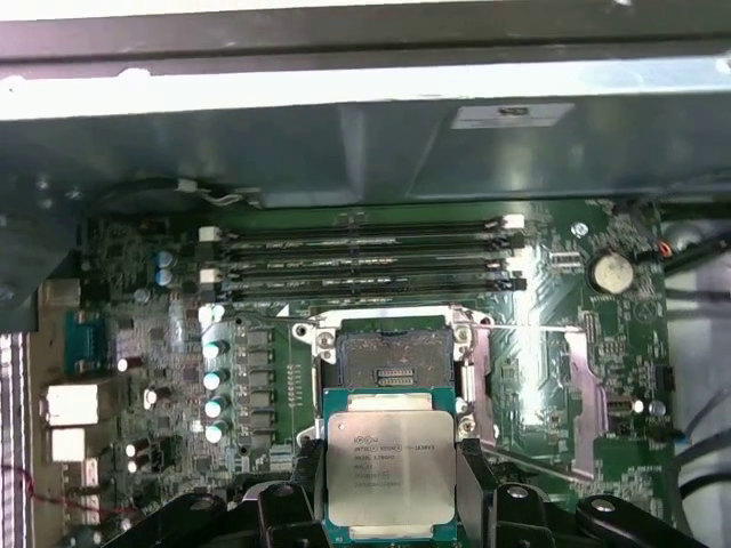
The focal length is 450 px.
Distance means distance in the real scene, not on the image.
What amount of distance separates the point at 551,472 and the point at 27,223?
25.2 centimetres

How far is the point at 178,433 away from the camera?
231 mm

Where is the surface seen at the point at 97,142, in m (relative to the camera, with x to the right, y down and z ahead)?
(-0.078, -0.040, 0.131)

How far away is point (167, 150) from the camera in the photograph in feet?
0.481

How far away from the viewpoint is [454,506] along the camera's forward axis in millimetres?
151

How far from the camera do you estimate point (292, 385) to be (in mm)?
231

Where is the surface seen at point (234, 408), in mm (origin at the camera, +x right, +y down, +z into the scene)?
(-66, 66, 231)

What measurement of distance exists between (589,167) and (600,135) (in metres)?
0.044

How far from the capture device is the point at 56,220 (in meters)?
0.178

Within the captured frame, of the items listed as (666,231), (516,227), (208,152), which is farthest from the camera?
(666,231)

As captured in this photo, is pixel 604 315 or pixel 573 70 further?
pixel 604 315

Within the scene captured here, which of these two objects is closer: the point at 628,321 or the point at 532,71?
the point at 532,71

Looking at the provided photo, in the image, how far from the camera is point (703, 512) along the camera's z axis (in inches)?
9.57

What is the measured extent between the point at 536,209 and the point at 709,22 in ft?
0.504

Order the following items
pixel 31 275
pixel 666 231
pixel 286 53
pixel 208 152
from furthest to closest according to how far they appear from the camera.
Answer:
pixel 666 231 > pixel 31 275 > pixel 208 152 > pixel 286 53

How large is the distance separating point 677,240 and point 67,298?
12.51 inches

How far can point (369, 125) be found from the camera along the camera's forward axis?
12.7cm

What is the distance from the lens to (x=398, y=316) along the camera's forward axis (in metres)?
0.233

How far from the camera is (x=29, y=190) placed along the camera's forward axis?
16.1 centimetres

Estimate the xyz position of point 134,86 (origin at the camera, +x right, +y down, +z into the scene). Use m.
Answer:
(-0.043, -0.037, 0.085)

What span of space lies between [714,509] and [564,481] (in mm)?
90

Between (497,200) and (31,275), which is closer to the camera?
(31,275)

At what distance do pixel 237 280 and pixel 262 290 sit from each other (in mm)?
14
